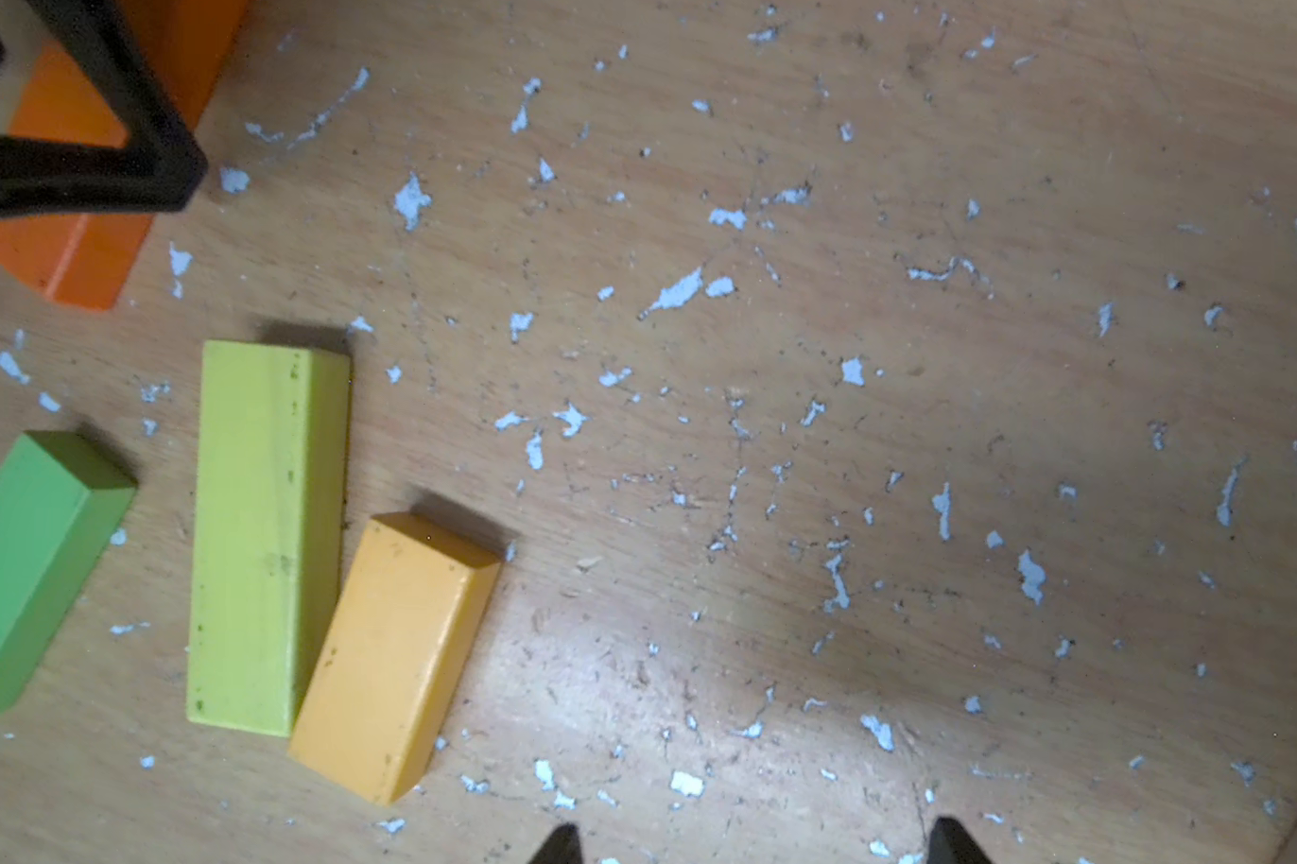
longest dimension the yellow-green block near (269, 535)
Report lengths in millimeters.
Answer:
89mm
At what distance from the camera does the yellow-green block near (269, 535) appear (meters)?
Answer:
0.154m
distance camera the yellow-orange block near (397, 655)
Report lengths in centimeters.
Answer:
15.1cm
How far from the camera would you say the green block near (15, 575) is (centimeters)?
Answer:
16.5cm
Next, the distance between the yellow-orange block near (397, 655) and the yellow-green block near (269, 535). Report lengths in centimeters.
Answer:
4.2cm
